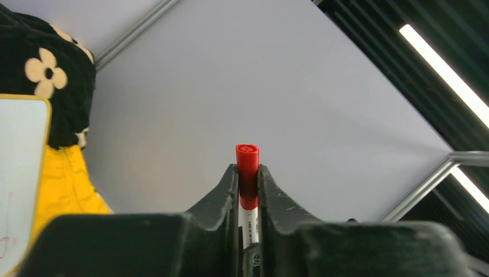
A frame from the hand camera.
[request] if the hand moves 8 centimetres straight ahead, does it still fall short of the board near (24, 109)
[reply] yes
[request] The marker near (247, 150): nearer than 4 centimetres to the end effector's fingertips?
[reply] yes
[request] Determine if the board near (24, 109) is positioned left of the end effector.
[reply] yes
